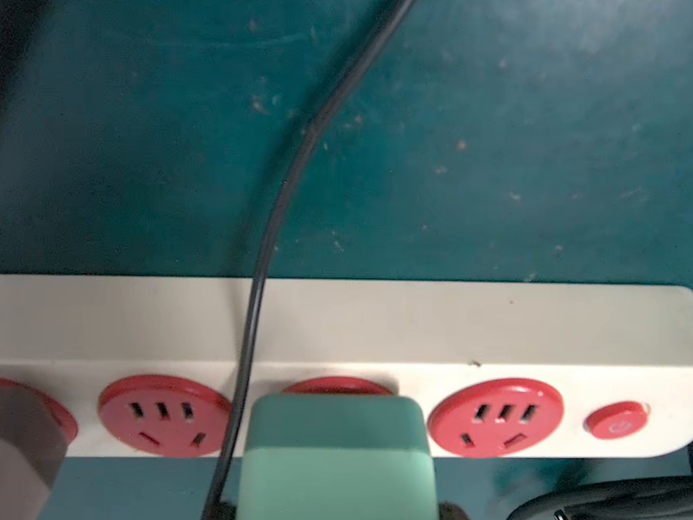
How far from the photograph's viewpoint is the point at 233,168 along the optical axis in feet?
0.28

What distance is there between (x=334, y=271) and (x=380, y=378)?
0.03m

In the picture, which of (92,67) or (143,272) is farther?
(143,272)

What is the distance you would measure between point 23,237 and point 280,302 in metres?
0.06

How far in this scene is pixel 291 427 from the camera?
86 mm

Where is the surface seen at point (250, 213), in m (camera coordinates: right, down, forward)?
(-0.021, -0.009, 0.094)

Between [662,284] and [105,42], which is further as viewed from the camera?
[662,284]

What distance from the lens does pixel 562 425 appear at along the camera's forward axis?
11.0cm

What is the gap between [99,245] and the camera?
96 mm

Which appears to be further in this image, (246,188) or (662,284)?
(662,284)

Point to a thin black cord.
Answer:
[265, 264]

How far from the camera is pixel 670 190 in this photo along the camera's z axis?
9.8 cm

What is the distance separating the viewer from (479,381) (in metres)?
0.10

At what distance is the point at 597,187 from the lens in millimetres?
96

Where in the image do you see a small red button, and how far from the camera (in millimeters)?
(615, 423), 107 millimeters

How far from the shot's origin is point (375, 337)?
0.10 meters

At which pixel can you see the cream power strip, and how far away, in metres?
(395, 327), 0.099 metres

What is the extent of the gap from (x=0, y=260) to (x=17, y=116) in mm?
37

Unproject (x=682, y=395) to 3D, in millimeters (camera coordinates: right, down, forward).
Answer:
(84, 32, 105)

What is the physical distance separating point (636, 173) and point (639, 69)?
2.3cm

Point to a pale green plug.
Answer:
(328,446)
